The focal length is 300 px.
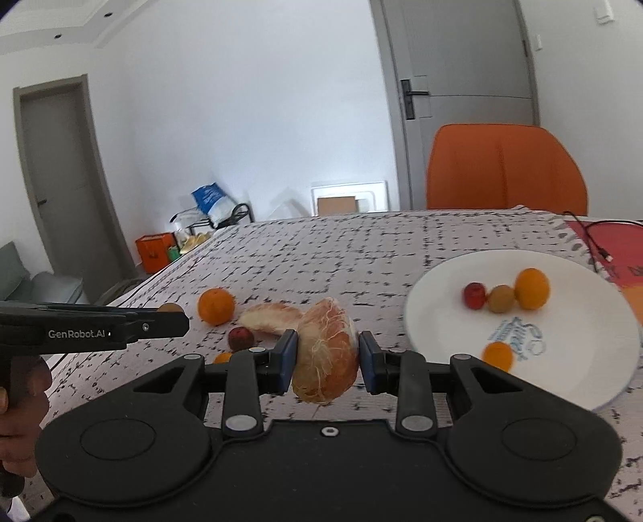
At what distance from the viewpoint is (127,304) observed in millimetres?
381

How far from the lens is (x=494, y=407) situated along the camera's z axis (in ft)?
0.18

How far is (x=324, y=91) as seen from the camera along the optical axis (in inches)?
60.59

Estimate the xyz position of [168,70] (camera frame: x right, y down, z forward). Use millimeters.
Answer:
(-1203, -1448, 1650)

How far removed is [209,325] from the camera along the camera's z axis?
31.2 cm

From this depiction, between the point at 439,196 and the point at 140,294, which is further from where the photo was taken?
the point at 439,196

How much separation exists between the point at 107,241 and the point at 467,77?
3.02 metres

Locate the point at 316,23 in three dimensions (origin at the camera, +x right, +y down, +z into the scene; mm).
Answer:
(-77, -1407, 1332)

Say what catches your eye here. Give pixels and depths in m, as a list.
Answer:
- brownish fruit [501, 298]: 0.234 m
- small red fruit [240, 338]: 0.261 m
- orange fruit [531, 288]: 0.221 m
- white plate [562, 361]: 0.172 m

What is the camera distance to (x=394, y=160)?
1.63m

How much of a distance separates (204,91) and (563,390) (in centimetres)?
225.9

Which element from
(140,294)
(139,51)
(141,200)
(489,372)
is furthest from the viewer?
(141,200)

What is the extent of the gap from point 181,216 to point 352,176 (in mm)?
1201

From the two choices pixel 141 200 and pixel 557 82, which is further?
pixel 141 200

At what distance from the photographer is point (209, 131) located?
1829 mm

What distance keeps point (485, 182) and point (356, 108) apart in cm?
112.2

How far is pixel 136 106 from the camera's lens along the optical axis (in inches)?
72.34

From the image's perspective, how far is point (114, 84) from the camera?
1.75 metres
